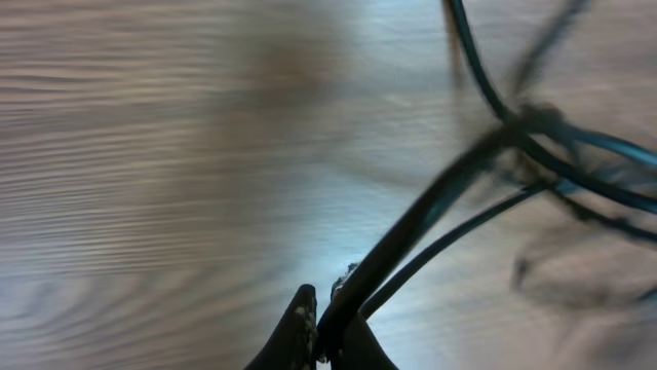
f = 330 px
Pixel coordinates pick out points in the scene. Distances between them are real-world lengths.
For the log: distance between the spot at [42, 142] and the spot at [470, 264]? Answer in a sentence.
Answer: From the spot at [42, 142] to the spot at [470, 264] it is 227 millimeters.
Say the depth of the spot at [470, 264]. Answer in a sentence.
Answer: In camera coordinates, the spot at [470, 264] has a depth of 184 millimeters.
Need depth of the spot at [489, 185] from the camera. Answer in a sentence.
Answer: The spot at [489, 185] has a depth from the camera of 165 millimeters.
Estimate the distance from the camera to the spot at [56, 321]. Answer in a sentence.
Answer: The spot at [56, 321] lies at roughly 202 millimeters from the camera.
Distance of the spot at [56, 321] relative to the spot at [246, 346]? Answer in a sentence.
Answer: Taking depth into account, the spot at [246, 346] and the spot at [56, 321] are 117 millimeters apart.
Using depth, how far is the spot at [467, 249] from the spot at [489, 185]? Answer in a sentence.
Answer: The real-world distance between the spot at [467, 249] and the spot at [489, 185] is approximately 38 millimeters.
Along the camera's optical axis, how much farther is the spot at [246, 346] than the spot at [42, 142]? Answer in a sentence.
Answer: The difference in camera distance, the spot at [246, 346] minus the spot at [42, 142], is 51 millimeters.
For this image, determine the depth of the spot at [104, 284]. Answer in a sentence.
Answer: The spot at [104, 284] appears at a camera distance of 191 millimeters.
